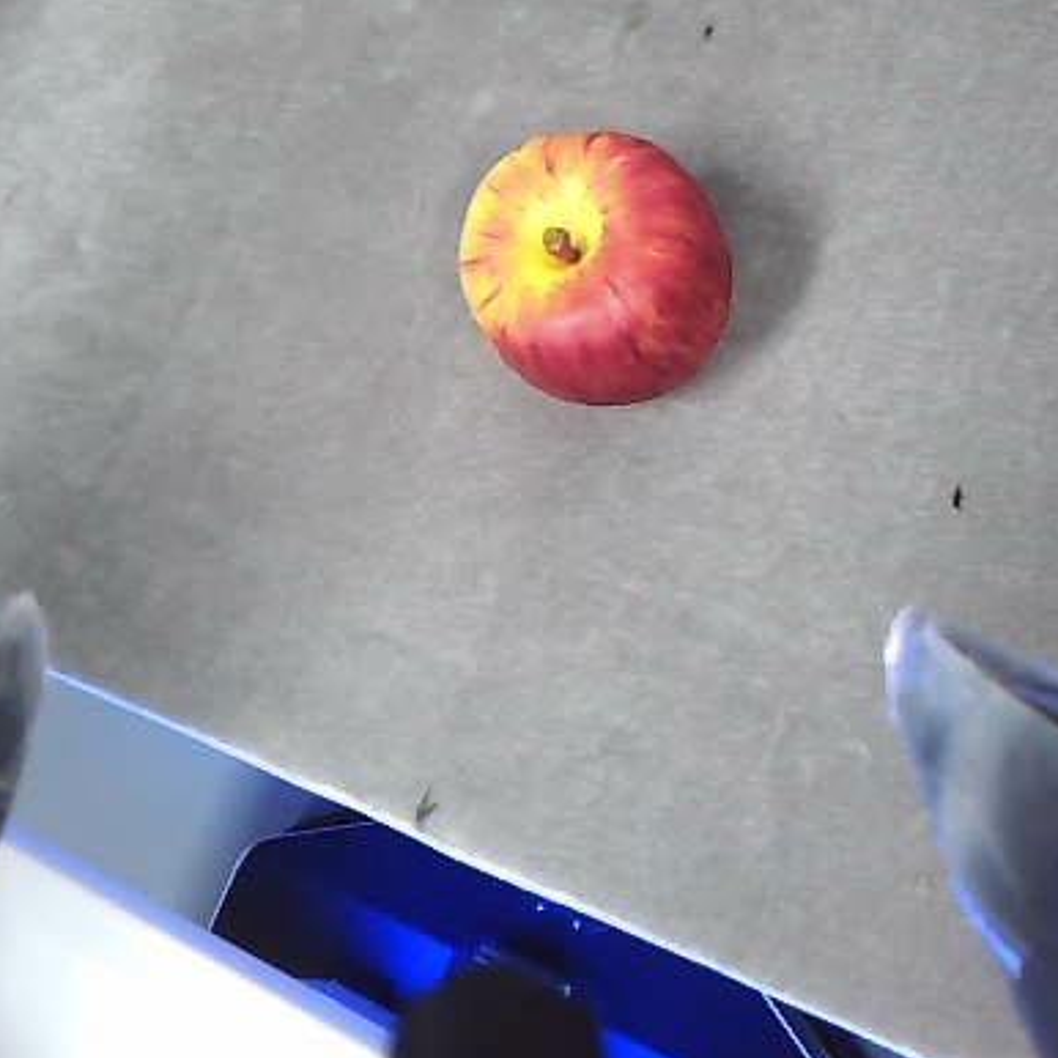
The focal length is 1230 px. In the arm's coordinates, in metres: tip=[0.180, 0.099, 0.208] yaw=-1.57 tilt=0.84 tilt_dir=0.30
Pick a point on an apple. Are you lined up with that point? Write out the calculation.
Apple: pixel (598, 272)
Going straight down, the gripper lands at: (719, 822)
Gap right in the picture: about -0.012 m
Gap up in the picture: about 0.122 m
Picture right, in the arm's axes = (cos(yaw), sin(yaw)) = (cos(-1.57), sin(-1.57)) = (0.001, -1.000)
Picture up, in the arm's axes = (-sin(yaw), cos(yaw)) = (1.000, 0.001)
Move = gap right * picture right + gap up * picture up = -0.012 * (0.001, -1.000) + 0.122 * (1.000, 0.001) = (0.122, 0.012) m
Goal = tip + move = (0.180, 0.099) + (0.122, 0.012) = (0.302, 0.111) m
Distance to move = sqrt(0.122^2 + 0.012^2) = 0.123 m
Lined up (within 0.02 m)? 0.123 >= 0.02, so no
